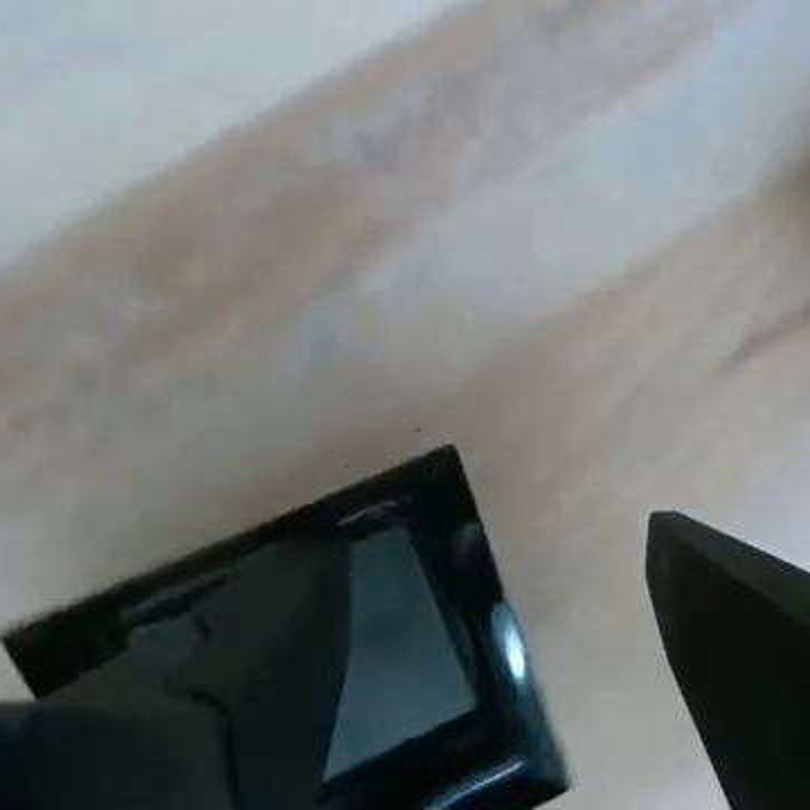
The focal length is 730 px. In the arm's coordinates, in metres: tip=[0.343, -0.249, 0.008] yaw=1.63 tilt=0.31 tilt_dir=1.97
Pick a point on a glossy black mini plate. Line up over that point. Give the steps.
Glossy black mini plate: pixel (482, 761)
Where the gripper would land: (487, 533)
Offset right in the image ~ -0.001 m
Offset up in the image ~ -0.038 m
Image right, in the arm's axes = (cos(yaw), sin(yaw)) = (cos(1.63), sin(1.63)) = (-0.059, 0.998)
Image up, in the arm's axes = (-sin(yaw), cos(yaw)) = (-0.998, -0.059)
Move = offset right * image right + offset up * image up = -0.001 * (-0.059, 0.998) + (-0.038) * (-0.998, -0.059) = (0.038, 0.001) m
Target = tip + move = (0.343, -0.249) + (0.038, 0.001) = (0.381, -0.248) m
Length of the move = sqrt(0.038**2 + 0.001**2) = 0.038 m
Lined up to begin with (within 0.02 m)? 0.038 >= 0.02, so no
